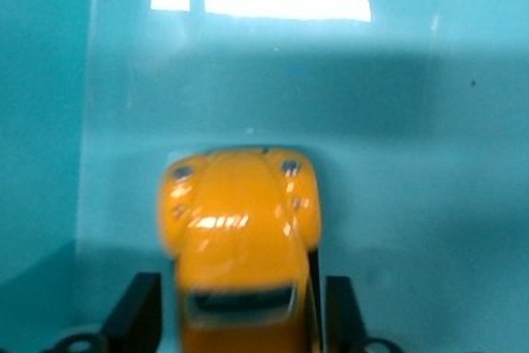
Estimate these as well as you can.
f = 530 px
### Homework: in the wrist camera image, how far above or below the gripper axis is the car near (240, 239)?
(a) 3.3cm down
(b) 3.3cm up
b

